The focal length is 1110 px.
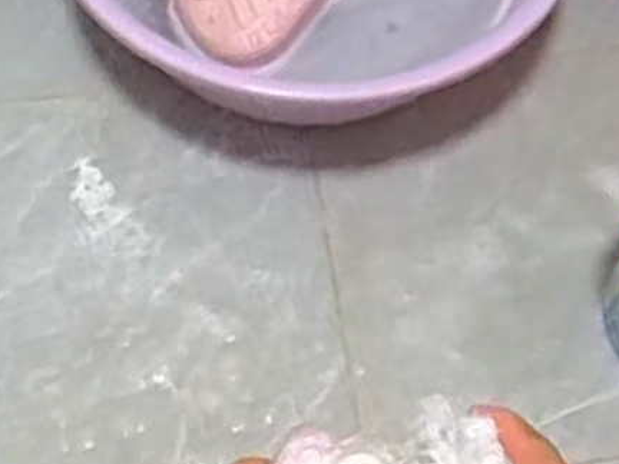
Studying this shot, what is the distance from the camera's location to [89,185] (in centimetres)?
74.6

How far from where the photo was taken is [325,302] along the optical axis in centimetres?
72.7

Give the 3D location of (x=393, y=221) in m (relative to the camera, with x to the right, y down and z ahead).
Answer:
(0.056, -0.008, 0.749)

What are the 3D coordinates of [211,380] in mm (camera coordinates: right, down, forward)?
(-62, 92, 703)

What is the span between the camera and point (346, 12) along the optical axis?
0.74m

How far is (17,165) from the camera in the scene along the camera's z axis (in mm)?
752

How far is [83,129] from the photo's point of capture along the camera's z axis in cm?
76.7

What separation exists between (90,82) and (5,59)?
0.07 metres

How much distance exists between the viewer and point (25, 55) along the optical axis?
31.07 inches

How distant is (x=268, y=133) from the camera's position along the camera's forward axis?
2.545ft

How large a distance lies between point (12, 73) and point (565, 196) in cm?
40.0

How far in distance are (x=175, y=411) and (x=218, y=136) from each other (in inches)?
7.73

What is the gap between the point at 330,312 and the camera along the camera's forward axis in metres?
0.72

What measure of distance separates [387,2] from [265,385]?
0.27 metres

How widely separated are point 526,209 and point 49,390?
1.113 ft

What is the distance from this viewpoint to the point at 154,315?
0.72m

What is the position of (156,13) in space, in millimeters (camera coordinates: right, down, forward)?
(-102, -146, 728)

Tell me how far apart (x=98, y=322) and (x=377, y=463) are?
12.24 inches
